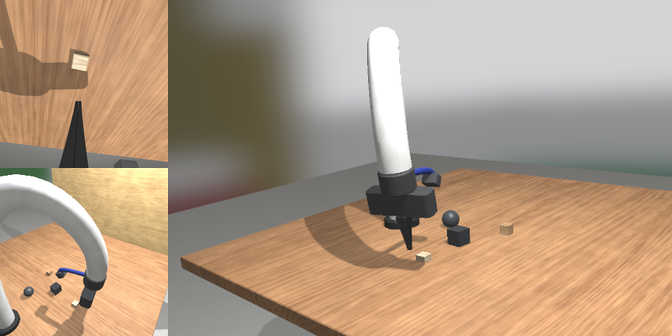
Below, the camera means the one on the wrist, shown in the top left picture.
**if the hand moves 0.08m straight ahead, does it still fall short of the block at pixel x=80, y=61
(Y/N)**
N.

